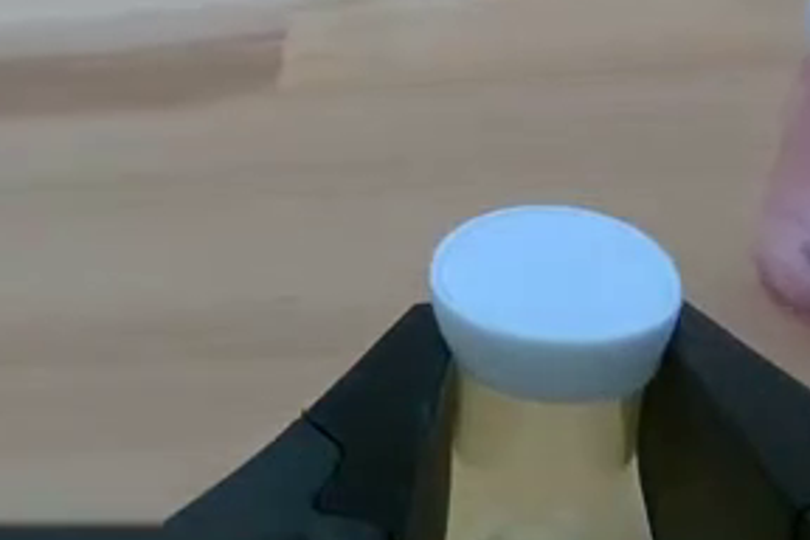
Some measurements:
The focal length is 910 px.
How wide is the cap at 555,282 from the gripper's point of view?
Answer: 25 millimetres.
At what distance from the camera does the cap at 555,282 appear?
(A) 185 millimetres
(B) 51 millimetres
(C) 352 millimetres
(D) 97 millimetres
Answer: D
